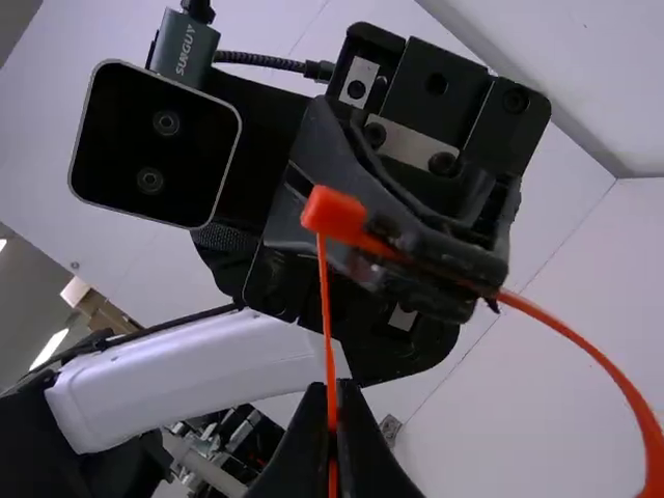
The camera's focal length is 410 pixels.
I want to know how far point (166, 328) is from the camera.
Its depth is about 10.5 in.
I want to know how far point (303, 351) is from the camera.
Its depth is about 8.8 in.
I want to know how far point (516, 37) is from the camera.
Its depth is about 25.4 in.
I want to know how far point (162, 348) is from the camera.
Its depth is about 9.4 in.
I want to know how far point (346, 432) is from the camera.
Its depth is about 2.7 in.
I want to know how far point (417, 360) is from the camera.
Its depth is about 8.4 in.
